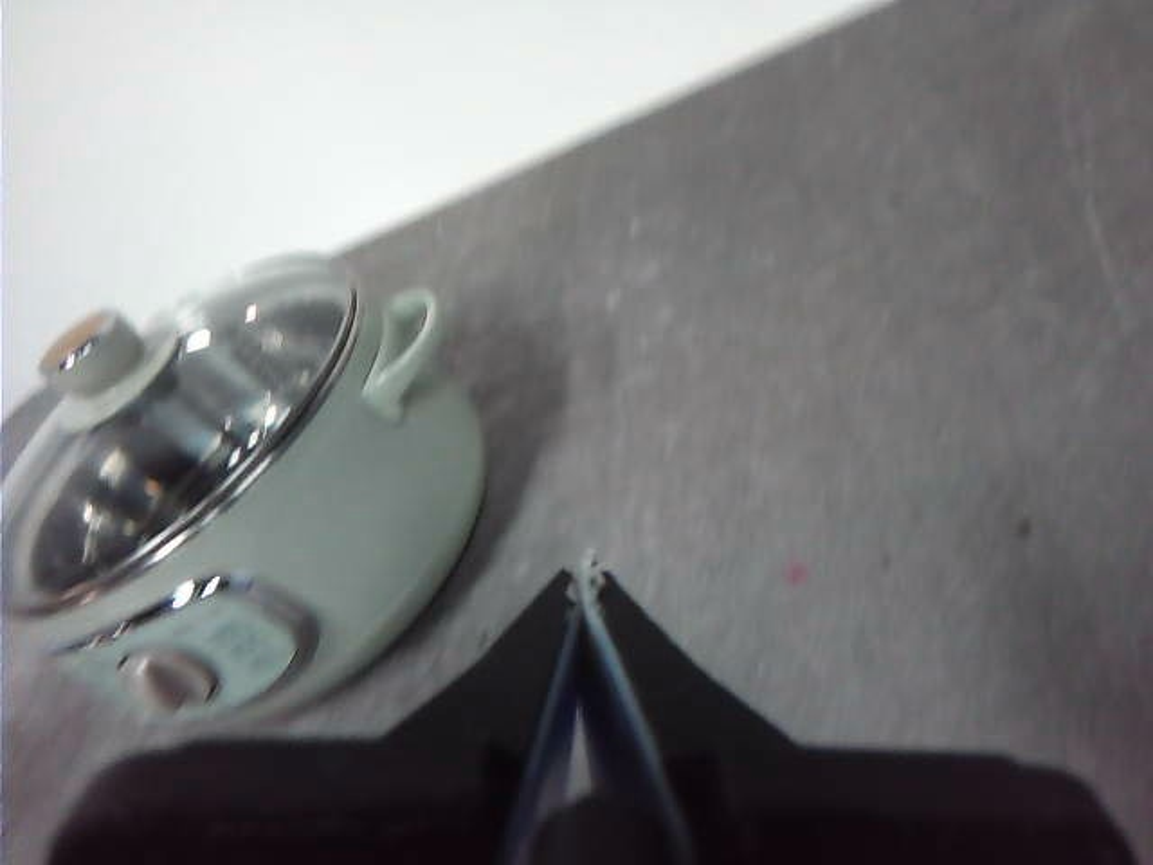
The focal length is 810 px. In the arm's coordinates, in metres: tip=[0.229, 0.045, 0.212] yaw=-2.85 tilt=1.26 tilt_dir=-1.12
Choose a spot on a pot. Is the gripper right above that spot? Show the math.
Pot: pixel (242, 500)
Spot straight below the gripper: below the picture
Offset right in the picture ~ -0.195 m
Offset up in the picture ~ 0.165 m
Picture right, in the arm's axes = (cos(yaw), sin(yaw)) = (cos(-2.85), sin(-2.85)) = (-0.958, -0.287)
Picture up, in the arm's axes = (-sin(yaw), cos(yaw)) = (0.287, -0.958)
Move = offset right * picture right + offset up * picture up = -0.195 * (-0.958, -0.287) + 0.165 * (0.287, -0.958) = (0.234, -0.102) m
Goal = tip + move = (0.229, 0.045) + (0.234, -0.102) = (0.463, -0.057) m
Length of the move = sqrt(0.234**2 + (-0.102)**2) = 0.255 m
Lined up (within 0.02 m)? 0.255 >= 0.02, so no
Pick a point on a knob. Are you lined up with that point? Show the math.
Knob: pixel (170, 680)
Spot straight below the gripper: below the picture
Offset right in the picture ~ -0.257 m
Offset up in the picture ~ 0.123 m
Picture right, in the arm's axes = (cos(yaw), sin(yaw)) = (cos(-2.85), sin(-2.85)) = (-0.958, -0.287)
Picture up, in the arm's axes = (-sin(yaw), cos(yaw)) = (0.287, -0.958)
Move = offset right * picture right + offset up * picture up = -0.257 * (-0.958, -0.287) + 0.123 * (0.287, -0.958) = (0.282, -0.044) m
Goal = tip + move = (0.229, 0.045) + (0.282, -0.044) = (0.511, 0.001) m
Length of the move = sqrt(0.282**2 + (-0.044)**2) = 0.285 m
Lined up (within 0.02 m)? 0.285 >= 0.02, so no
